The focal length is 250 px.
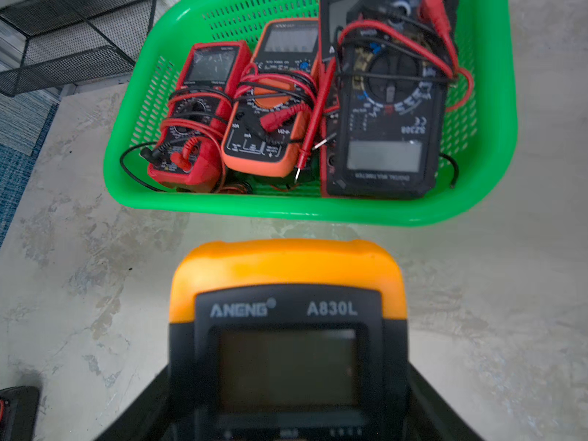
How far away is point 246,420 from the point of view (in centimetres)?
6.3

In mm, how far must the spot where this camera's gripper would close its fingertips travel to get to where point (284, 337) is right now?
37

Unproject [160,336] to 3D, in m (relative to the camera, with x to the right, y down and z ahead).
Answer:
(-0.168, 0.136, 0.308)

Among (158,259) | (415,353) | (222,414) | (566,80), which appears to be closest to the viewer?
(222,414)

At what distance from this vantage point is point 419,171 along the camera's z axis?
16.1cm

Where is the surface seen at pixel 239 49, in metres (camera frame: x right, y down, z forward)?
(-0.063, -0.185, 0.284)

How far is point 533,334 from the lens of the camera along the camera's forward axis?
0.207 m

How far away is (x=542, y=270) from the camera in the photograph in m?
0.216

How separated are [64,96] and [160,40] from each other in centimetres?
42.0

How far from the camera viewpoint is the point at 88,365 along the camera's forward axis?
0.329 meters

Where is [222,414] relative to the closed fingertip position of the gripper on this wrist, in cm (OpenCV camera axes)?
(-1.7, -0.4, -3.2)

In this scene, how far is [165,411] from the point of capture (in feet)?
0.201

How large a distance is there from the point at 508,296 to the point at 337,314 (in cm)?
23.4

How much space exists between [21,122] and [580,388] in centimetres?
93.7

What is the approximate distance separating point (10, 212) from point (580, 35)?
0.953 metres

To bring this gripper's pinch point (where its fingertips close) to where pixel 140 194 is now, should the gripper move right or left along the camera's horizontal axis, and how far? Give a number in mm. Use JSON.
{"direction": "left", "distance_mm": 154}

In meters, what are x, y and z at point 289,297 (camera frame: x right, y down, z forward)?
(-0.001, 0.019, 0.065)

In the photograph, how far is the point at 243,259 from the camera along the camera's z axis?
0.067 m

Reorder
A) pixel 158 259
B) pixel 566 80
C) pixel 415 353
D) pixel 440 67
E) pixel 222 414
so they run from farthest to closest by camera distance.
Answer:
pixel 158 259
pixel 566 80
pixel 415 353
pixel 440 67
pixel 222 414

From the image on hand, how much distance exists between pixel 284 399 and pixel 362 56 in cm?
18.2

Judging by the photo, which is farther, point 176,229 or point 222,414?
point 176,229

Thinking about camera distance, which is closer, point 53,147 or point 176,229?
point 176,229

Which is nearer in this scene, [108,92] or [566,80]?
[566,80]

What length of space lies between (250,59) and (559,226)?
1.123 feet

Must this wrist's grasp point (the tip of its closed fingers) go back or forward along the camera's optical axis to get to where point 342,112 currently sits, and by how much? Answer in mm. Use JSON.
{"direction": "forward", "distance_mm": 76}

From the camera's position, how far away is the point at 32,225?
17.78 inches

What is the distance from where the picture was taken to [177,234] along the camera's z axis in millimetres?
343
